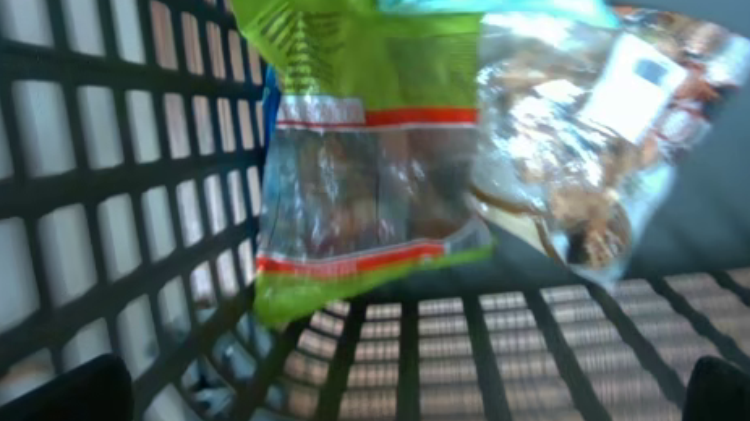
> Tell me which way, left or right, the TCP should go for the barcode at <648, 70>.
My answer: right.
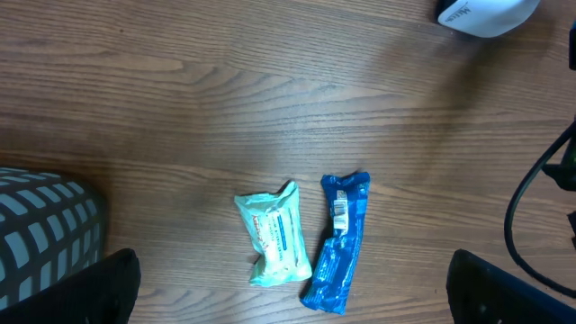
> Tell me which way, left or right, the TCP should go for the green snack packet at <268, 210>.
My answer: left.
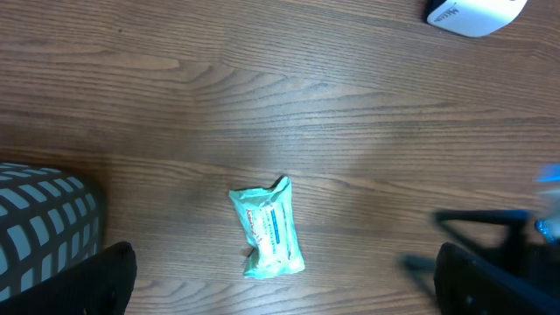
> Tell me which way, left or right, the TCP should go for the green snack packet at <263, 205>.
My answer: left.
